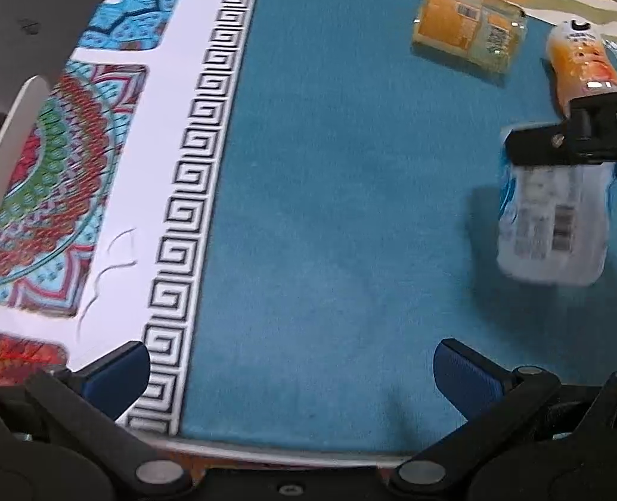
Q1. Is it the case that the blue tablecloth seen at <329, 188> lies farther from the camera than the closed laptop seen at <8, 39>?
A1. no

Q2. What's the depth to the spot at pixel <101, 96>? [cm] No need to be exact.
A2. Roughly 27 cm.

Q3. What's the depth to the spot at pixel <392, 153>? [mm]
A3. Depth: 283 mm.

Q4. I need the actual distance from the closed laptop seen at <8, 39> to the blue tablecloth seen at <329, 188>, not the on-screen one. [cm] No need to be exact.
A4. 50 cm

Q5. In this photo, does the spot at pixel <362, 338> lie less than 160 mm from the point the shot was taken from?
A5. no

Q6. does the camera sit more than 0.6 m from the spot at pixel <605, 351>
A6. no

